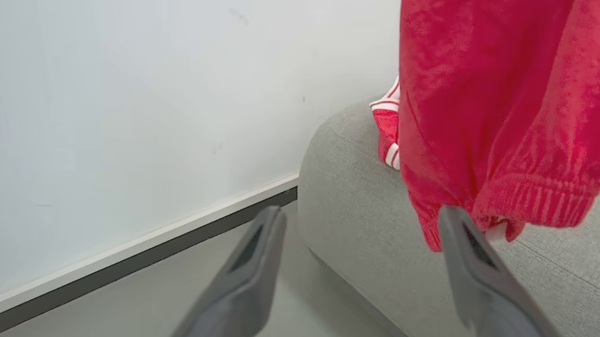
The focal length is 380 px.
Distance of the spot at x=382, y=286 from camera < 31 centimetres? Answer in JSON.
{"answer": false}
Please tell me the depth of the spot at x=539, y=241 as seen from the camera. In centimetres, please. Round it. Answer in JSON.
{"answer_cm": 36}
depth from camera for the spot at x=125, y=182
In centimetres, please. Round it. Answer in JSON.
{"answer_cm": 70}
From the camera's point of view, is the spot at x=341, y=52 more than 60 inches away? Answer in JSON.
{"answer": false}
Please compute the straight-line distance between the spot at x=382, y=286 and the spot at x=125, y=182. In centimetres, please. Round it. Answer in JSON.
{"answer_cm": 47}
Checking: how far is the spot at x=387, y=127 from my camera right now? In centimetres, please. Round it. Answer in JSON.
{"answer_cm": 47}
